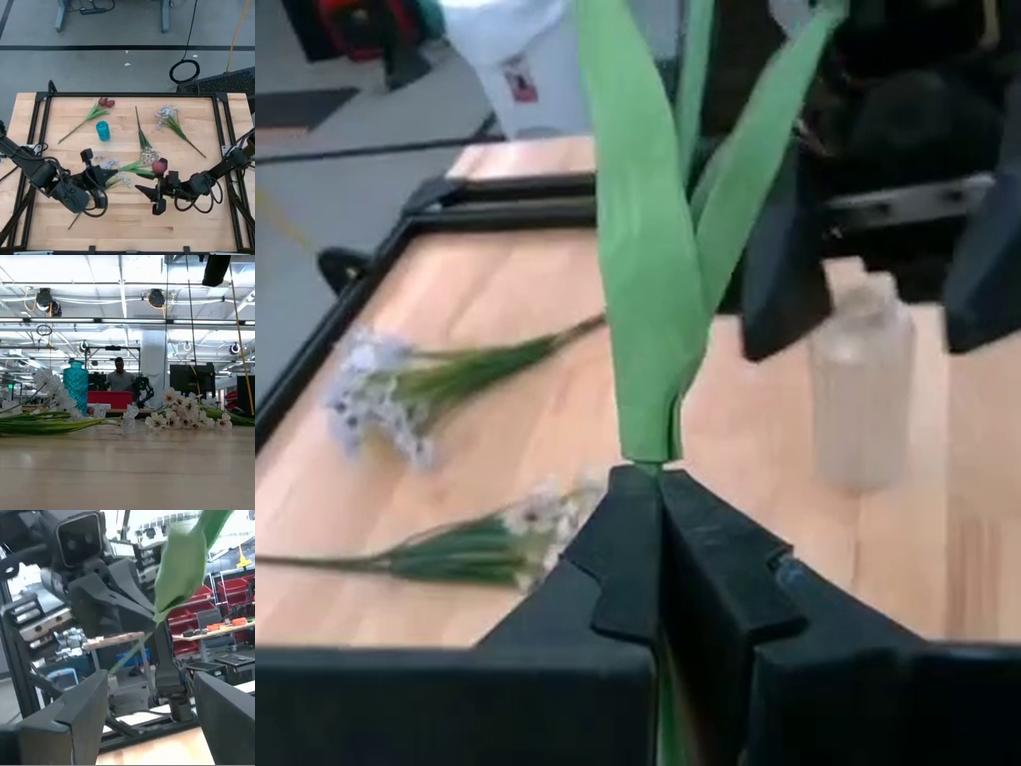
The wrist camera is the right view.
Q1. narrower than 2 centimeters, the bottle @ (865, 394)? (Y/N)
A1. N

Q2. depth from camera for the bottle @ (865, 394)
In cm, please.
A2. 36.3 centimeters

